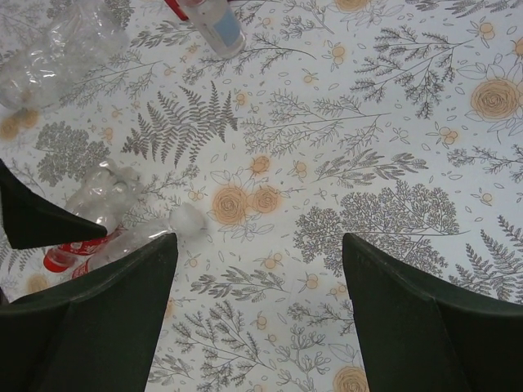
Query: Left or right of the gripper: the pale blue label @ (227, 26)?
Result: left
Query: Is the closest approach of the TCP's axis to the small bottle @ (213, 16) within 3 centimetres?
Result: no
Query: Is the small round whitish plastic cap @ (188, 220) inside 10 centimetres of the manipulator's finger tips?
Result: no
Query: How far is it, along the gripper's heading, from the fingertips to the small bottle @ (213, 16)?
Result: 24.9 centimetres
